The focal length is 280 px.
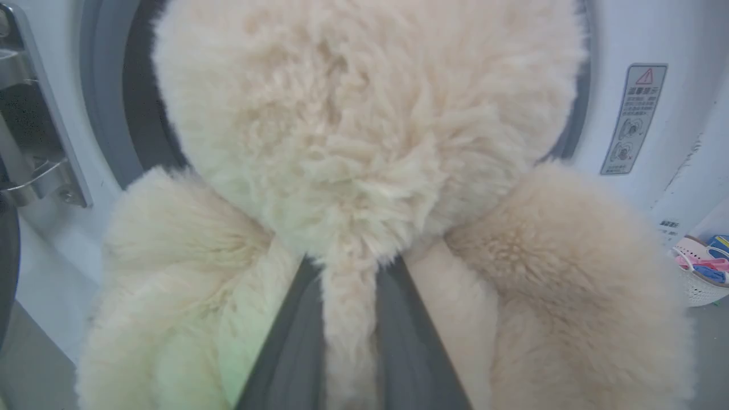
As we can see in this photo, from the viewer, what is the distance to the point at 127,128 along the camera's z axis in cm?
18.5

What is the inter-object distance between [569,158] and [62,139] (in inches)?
14.34

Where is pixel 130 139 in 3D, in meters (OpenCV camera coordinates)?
(-0.158, -0.040, 0.189)

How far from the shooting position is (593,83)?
0.554ft

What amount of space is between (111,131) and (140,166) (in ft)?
0.095

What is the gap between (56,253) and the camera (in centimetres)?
23.1

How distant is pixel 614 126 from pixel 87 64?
1.122 ft

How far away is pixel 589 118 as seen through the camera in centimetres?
18.2

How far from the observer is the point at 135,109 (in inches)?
7.32

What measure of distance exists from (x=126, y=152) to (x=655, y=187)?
390mm

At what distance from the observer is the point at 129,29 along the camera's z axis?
151 mm

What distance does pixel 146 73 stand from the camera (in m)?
0.181

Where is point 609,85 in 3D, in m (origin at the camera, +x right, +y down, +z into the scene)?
(0.159, -0.072, 0.168)

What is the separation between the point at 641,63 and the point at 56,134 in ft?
1.268

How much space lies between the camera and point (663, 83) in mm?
165

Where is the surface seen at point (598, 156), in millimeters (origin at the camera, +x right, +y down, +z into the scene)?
(175, -30, 196)

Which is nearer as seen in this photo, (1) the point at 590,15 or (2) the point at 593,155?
(1) the point at 590,15

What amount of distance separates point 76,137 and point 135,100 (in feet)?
0.182

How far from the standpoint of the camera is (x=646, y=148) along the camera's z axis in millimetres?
192
